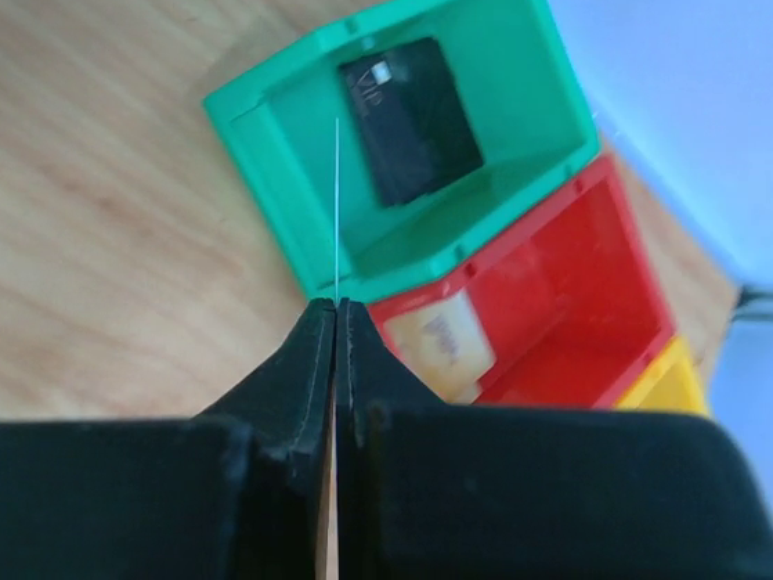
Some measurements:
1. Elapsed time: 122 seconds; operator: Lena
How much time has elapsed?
The elapsed time is 122 seconds.
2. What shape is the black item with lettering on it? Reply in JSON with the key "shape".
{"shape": "rectangle"}
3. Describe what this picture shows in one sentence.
A dark gripper points at a row of green, red and yellow bins on a wood-grain surface, with a black card marked VIP in the green bin and a pale card-like item in the red one.
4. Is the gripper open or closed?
The gripper looks closed.
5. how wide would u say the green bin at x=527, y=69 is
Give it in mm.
121
